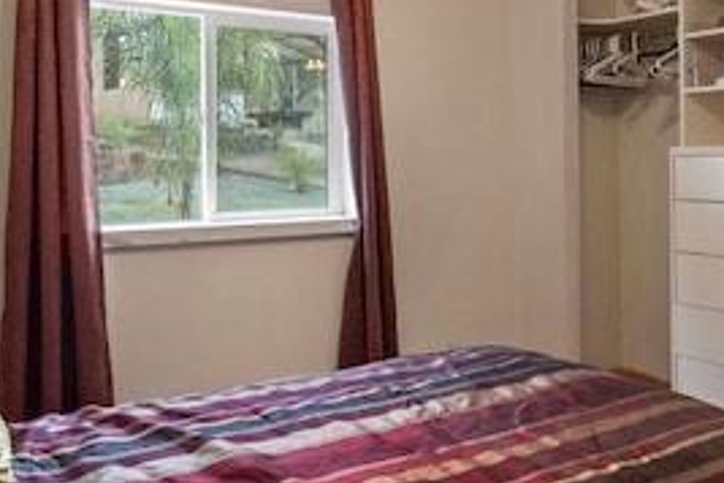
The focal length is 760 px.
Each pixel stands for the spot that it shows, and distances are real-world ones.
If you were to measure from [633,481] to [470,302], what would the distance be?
2.46 m

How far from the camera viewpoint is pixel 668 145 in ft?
12.4

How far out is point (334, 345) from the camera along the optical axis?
3.29 m

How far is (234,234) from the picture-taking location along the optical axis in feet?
9.93

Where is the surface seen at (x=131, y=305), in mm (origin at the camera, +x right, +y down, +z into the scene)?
(-842, 220, 2859)

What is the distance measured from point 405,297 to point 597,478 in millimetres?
2280

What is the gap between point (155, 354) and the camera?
2914 millimetres

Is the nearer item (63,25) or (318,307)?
(63,25)

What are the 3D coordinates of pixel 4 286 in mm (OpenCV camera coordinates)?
(-1189, 136, 2601)

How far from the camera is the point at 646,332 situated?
397 centimetres

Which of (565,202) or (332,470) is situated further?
(565,202)

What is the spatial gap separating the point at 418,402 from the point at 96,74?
1.92 meters

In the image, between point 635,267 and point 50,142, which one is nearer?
point 50,142

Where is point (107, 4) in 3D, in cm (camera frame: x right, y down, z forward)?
(-96, -90, 280)

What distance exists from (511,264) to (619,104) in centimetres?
108

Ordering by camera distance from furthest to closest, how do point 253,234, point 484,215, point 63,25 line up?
1. point 484,215
2. point 253,234
3. point 63,25

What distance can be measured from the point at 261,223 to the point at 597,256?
1.87 m

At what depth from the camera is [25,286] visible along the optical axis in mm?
2521

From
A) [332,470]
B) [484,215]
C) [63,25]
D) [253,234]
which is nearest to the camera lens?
[332,470]

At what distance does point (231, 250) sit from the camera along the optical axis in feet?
10.0

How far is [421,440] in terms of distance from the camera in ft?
4.52

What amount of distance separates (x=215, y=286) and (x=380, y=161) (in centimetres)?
84

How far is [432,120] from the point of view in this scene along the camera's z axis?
348 centimetres
